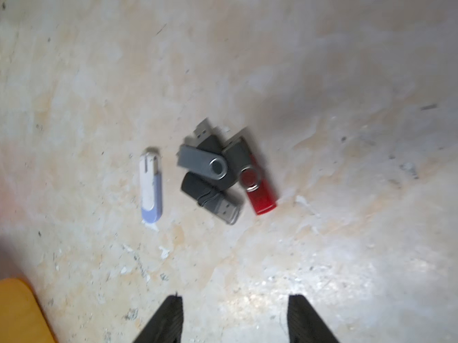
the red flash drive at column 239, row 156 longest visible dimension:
55 millimetres
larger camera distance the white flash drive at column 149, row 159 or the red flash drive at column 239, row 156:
the white flash drive
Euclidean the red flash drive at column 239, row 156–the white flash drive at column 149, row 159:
82 millimetres
